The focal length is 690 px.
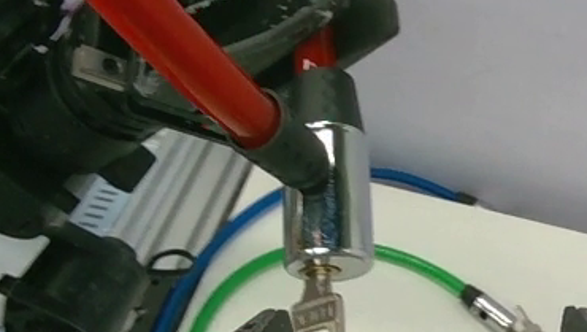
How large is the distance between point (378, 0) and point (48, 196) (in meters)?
0.22

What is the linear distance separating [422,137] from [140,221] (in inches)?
11.64

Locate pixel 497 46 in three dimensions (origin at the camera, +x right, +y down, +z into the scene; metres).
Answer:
(0.189, -0.111, 0.628)

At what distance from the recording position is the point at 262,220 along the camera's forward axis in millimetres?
701

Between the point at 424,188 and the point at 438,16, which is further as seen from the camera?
the point at 424,188

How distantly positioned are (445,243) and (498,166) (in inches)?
4.38

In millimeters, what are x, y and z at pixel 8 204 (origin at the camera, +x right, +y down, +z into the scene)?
(-137, 20, 373)

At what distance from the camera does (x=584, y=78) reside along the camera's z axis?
2.038ft

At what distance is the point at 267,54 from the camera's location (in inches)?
8.77

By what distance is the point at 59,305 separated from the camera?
462 millimetres

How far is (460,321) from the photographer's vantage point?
2.041 ft

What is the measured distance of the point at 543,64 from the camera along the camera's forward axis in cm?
62.6

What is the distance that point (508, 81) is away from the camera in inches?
25.59

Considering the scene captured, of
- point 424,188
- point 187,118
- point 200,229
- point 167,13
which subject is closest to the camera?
point 167,13

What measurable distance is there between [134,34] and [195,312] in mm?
523

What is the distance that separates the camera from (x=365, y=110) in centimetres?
73.0

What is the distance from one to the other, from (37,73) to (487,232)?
1.632 ft

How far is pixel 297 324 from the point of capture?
0.17 meters

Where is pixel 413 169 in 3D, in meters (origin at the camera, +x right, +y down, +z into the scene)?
(0.135, 0.003, 0.766)

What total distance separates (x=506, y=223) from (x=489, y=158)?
73 millimetres

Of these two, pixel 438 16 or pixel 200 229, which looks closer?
pixel 438 16

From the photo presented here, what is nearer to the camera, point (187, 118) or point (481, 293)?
point (187, 118)

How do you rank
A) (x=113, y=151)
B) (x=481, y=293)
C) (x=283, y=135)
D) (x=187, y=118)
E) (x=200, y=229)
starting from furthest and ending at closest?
1. (x=200, y=229)
2. (x=481, y=293)
3. (x=113, y=151)
4. (x=187, y=118)
5. (x=283, y=135)
